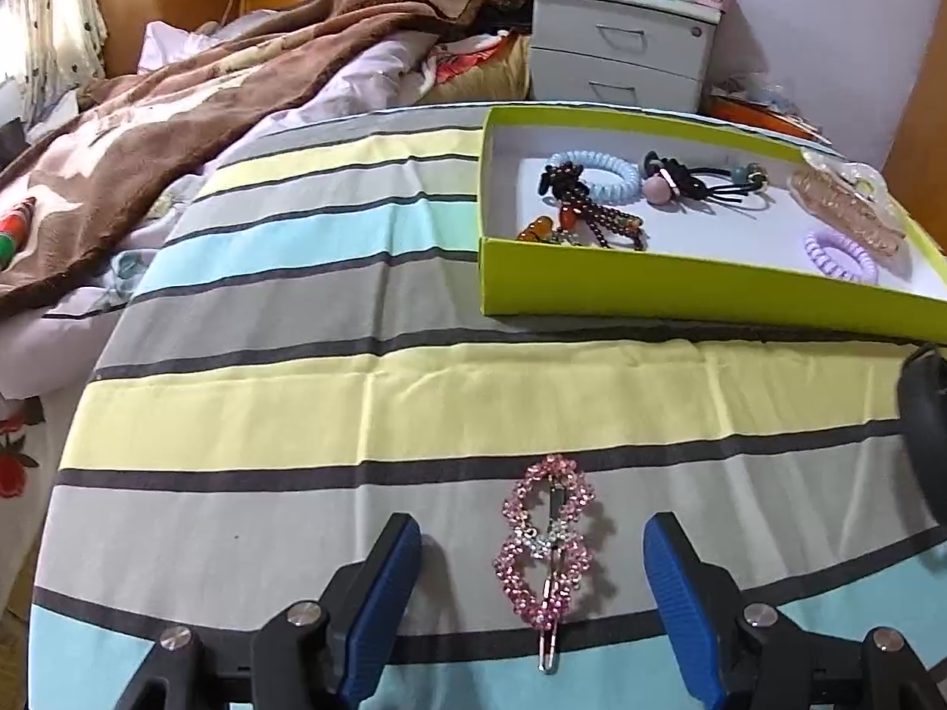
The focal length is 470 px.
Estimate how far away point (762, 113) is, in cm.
92.8
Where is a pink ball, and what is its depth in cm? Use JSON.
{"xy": [656, 190], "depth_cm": 21.9}
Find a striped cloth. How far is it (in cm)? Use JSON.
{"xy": [303, 371], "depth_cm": 15.3}
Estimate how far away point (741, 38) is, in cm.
91.6
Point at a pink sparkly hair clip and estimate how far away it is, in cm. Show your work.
Location: (572, 494)
Opposite edges: (498, 556), (587, 569)
Size in the image = √((587 - 498)² + (569 - 556)²) = 90 px
Physical size ≈ 2.4 cm
Depth = focal length · physical size / size in the image = 470 · 2.4 / 90 = 12.5 cm
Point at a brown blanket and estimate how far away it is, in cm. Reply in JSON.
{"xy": [206, 98], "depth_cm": 57.7}
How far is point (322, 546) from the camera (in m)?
0.118
